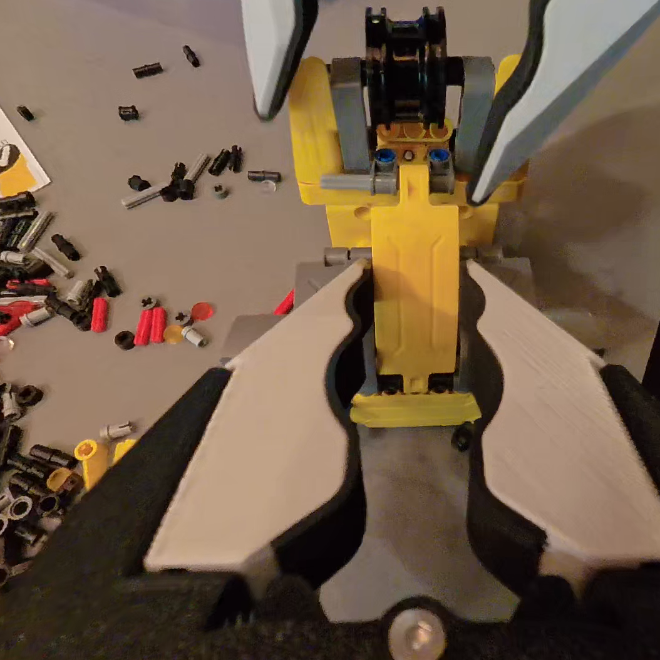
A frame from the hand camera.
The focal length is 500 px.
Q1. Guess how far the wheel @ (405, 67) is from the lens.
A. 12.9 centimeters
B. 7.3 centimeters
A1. A.

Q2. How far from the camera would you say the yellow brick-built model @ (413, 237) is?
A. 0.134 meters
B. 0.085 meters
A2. A.

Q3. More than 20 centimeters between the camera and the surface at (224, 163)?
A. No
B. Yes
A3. B.

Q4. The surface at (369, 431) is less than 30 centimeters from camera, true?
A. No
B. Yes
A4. B.

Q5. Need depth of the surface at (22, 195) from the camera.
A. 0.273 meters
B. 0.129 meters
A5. A.

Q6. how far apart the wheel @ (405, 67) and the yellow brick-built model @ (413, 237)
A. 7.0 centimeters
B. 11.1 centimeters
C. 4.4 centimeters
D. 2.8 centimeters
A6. C.

